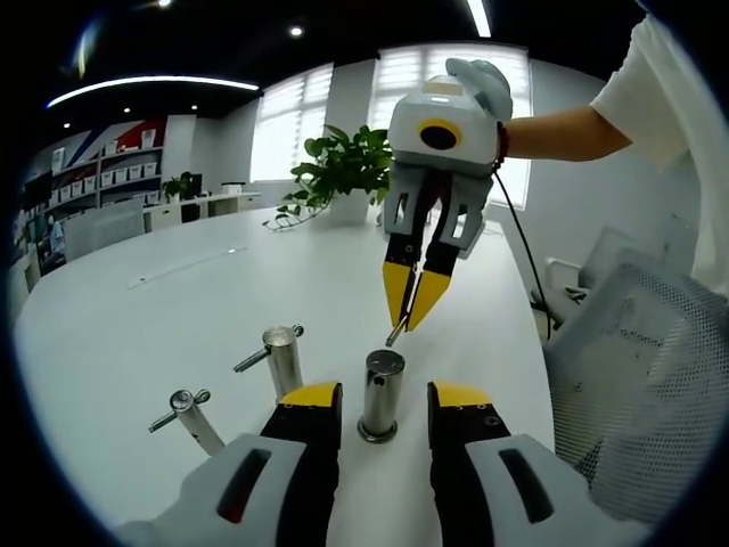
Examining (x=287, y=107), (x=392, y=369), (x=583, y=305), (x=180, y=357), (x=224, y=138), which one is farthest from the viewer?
(x=224, y=138)

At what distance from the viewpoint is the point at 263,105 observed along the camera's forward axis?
9.998 feet

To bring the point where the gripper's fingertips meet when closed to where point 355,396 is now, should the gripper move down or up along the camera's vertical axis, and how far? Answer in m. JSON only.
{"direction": "down", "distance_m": 0.030}

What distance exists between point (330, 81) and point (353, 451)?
352.8 centimetres

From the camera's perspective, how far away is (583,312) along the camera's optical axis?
7.63 inches

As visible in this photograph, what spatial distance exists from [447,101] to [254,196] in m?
3.447

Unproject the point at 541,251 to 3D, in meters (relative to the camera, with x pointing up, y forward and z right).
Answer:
(0.248, 1.870, 1.492)

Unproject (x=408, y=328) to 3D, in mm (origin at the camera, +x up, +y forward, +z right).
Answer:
(-36, 167, 20)

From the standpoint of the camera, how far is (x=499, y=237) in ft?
3.168

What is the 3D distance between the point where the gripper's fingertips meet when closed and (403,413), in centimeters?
5.5

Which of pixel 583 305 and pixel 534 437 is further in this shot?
pixel 583 305

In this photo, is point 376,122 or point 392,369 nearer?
point 392,369

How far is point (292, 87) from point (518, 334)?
4.209m

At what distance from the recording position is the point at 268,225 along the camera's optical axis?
727 millimetres

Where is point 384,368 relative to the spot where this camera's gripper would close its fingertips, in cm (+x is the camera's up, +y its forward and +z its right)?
(1.5, -0.5, -0.2)

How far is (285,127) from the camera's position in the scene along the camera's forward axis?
9.643 ft

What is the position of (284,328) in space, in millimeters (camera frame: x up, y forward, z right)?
(-29, 128, -55)

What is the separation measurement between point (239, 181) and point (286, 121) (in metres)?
1.537

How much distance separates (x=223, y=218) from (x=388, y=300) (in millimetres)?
1002

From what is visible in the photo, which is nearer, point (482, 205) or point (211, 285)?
point (482, 205)

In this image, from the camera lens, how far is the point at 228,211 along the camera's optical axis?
279.4cm

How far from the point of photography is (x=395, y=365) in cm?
11.3

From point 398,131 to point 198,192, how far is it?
12.642ft

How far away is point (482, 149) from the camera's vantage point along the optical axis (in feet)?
0.415

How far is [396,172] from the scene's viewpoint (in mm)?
173

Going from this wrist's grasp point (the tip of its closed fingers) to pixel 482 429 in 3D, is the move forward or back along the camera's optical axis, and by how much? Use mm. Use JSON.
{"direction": "back", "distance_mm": 51}

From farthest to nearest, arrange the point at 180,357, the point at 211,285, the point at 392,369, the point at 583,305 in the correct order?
the point at 211,285
the point at 583,305
the point at 180,357
the point at 392,369
